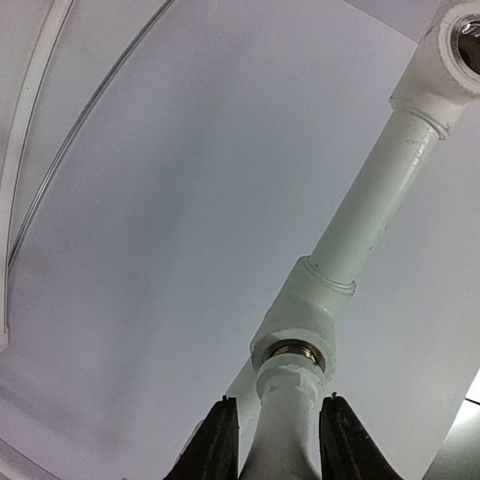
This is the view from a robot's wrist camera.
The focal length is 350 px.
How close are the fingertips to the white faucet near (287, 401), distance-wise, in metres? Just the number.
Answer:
0.012
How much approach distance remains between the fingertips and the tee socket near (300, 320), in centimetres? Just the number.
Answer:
5.4
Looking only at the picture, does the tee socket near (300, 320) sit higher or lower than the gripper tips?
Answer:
higher
